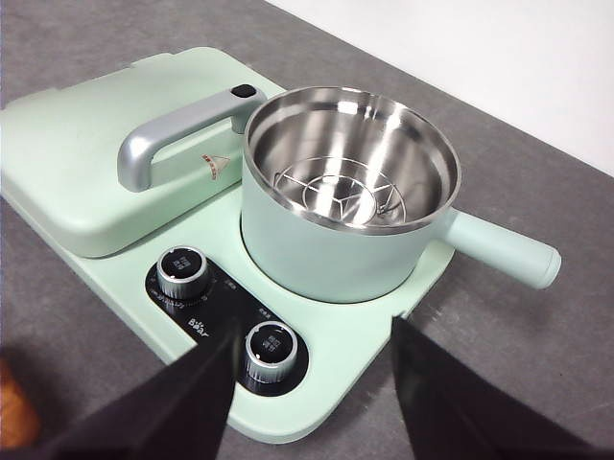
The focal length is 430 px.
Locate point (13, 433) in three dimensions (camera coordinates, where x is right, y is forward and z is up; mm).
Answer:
(-177, 253, -121)

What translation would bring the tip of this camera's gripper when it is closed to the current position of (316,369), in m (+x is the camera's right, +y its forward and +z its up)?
(0.000, 0.160, -0.063)

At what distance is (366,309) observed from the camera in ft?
1.054

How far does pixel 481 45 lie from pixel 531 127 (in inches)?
5.52

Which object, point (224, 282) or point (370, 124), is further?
point (370, 124)

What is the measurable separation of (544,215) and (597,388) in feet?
0.699

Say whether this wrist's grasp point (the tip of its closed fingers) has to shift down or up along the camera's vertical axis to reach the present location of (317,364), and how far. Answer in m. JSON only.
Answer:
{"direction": "down", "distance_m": 0.061}

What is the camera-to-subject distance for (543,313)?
0.414 meters

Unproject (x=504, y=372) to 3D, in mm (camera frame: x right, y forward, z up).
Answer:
(159, 366, -121)

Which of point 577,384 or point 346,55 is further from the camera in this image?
point 346,55

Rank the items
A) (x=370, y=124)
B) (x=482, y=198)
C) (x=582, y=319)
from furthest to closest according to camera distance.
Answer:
1. (x=482, y=198)
2. (x=582, y=319)
3. (x=370, y=124)

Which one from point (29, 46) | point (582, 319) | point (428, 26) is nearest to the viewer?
point (582, 319)

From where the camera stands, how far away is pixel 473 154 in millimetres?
575

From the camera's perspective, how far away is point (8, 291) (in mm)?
343

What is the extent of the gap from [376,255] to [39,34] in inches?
23.84

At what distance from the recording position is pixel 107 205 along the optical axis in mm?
304

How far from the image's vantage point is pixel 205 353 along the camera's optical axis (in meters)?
0.099

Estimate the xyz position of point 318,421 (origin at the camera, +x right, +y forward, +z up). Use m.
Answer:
(0.003, 0.266, -0.119)

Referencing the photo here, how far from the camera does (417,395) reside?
98mm

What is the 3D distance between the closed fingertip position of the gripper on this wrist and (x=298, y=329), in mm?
183

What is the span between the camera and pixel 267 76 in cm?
62.8

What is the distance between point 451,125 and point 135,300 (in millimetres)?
493

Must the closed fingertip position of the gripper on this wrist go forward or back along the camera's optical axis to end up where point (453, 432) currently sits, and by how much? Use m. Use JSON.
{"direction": "back", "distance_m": 0.044}

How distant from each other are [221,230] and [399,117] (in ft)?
0.552

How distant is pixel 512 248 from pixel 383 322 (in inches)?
4.09

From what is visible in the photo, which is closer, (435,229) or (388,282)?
(435,229)

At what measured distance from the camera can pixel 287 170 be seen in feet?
1.183
